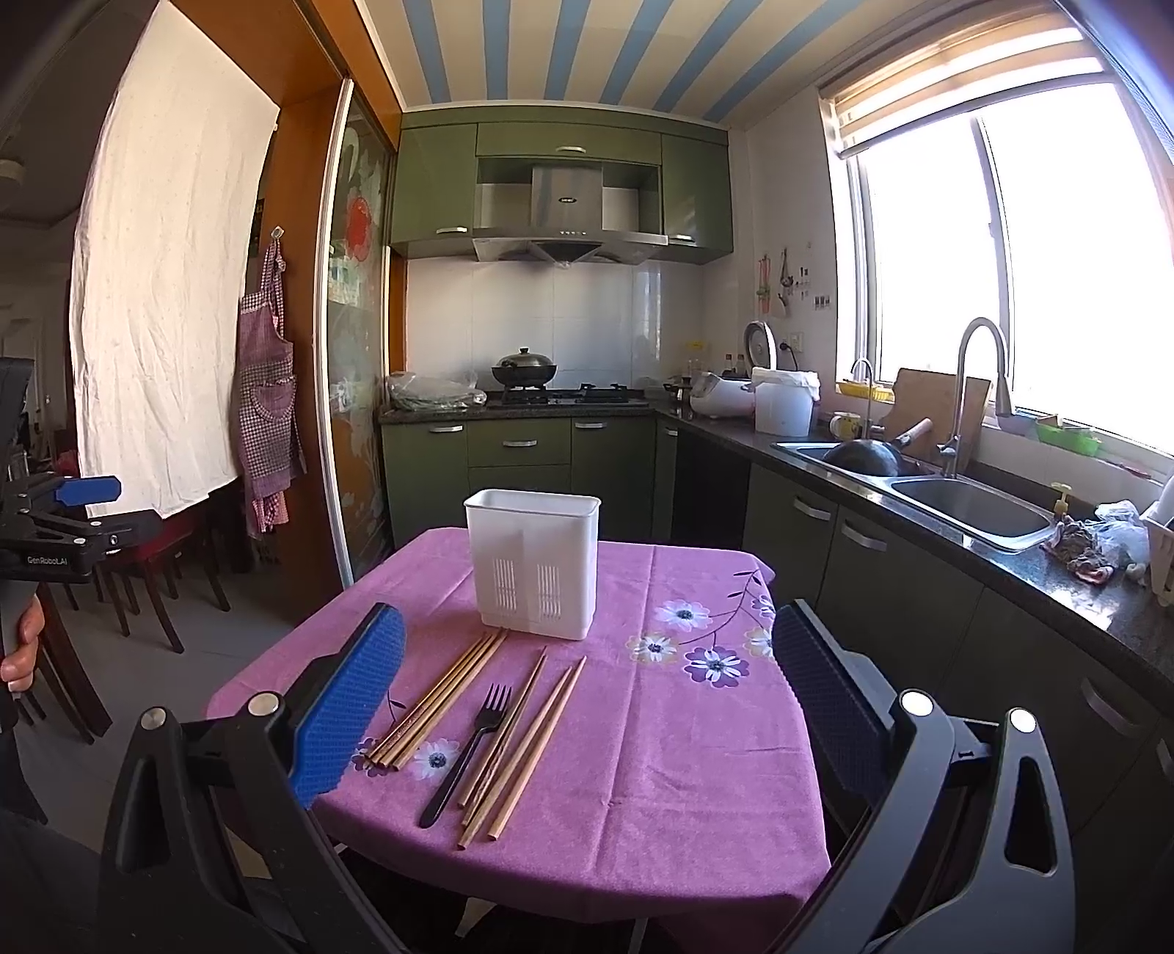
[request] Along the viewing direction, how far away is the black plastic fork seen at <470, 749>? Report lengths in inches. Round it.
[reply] 13 in
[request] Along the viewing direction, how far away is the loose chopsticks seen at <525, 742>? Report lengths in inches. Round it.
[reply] 14 in
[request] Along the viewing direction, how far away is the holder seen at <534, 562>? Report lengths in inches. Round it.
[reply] 19 in
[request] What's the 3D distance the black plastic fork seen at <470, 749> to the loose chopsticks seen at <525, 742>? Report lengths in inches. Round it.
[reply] 2 in
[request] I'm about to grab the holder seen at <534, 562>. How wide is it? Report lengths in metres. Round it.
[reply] 0.14 m
